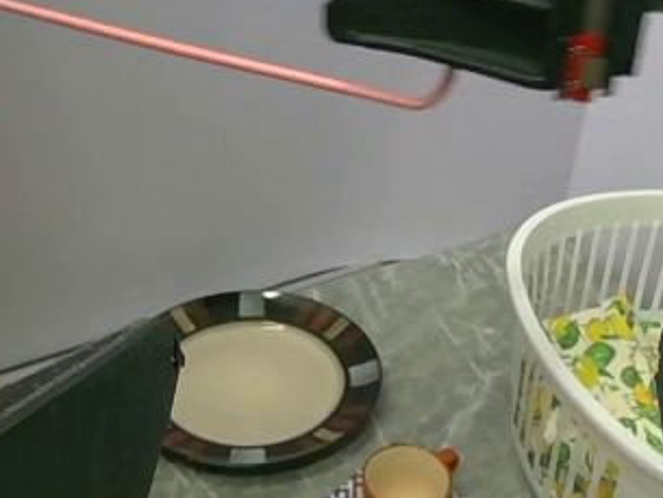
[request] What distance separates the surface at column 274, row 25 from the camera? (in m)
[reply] 0.740
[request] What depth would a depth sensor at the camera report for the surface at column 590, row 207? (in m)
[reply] 0.764
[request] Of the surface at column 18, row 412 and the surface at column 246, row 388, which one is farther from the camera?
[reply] surface at column 246, row 388
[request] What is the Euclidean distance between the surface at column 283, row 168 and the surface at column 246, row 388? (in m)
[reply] 0.214
